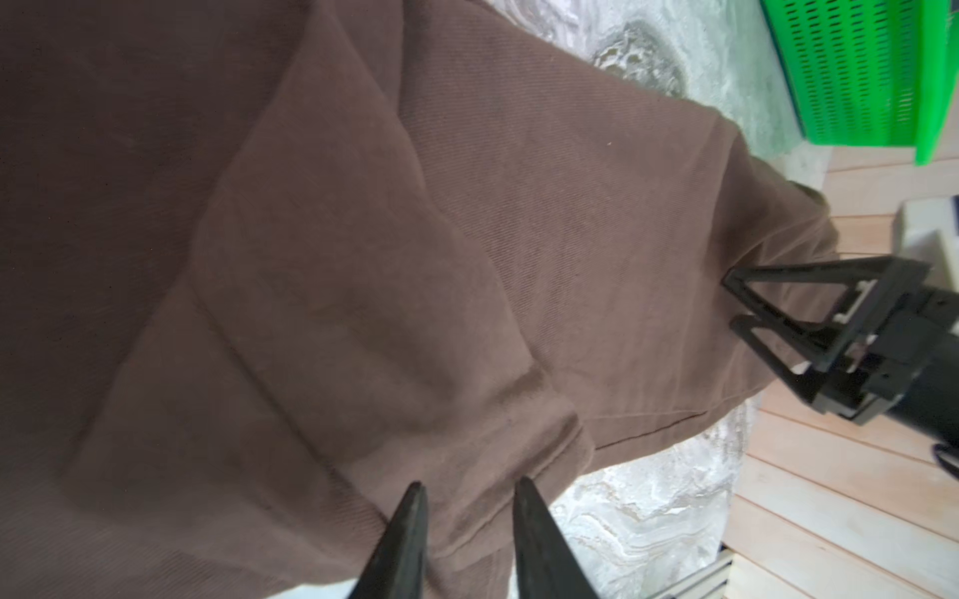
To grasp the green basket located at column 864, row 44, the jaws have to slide right.
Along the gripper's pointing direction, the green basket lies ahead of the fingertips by 0.27 metres.
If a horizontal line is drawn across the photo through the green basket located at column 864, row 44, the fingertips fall below it.
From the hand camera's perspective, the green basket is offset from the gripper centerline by 0.15 metres up.
